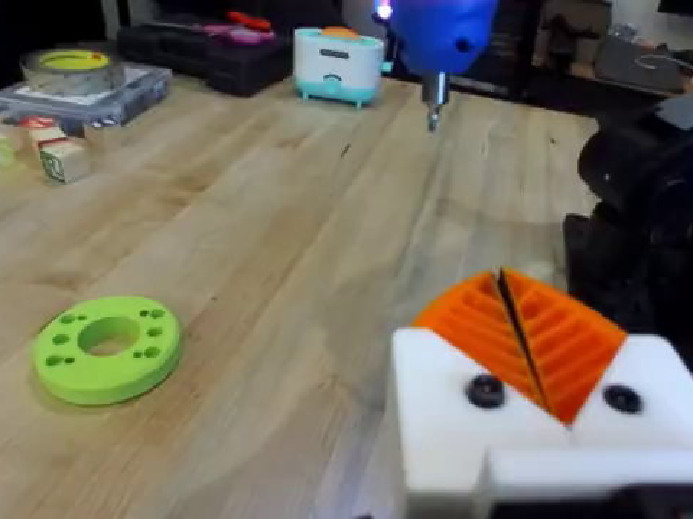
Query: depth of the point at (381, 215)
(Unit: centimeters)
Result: 55.6
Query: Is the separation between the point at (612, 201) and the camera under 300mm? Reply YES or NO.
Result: NO
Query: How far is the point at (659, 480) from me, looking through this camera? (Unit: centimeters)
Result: 8.1
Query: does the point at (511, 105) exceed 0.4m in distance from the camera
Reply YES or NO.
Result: YES
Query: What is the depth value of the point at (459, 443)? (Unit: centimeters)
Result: 10.1
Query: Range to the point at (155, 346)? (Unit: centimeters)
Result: 35.4
